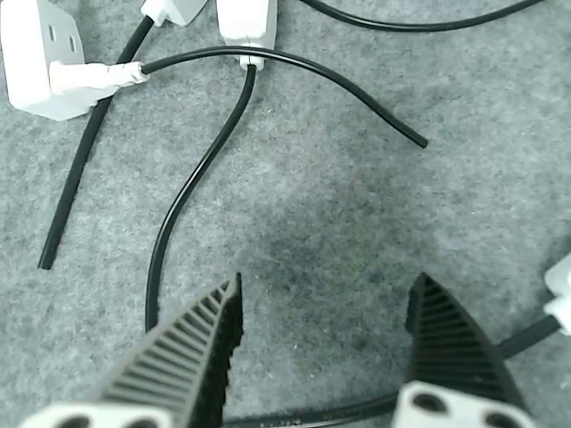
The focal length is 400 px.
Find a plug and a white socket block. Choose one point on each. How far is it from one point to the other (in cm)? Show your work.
Plug: at (179, 12), depth ≈ 19.3 cm
White socket block: at (40, 35), depth ≈ 16.9 cm
Offset in the image plane ≈ 5.7 cm
Depth offset = 19.3 - 16.9 = 2.4 cm
Distance = sqrt(offset in the image plane^2 + depth offset^2) = sqrt(5.7^2 + 2.4^2) = 6.2 cm
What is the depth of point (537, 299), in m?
0.148
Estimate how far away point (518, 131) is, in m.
0.164
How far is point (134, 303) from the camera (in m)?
0.171
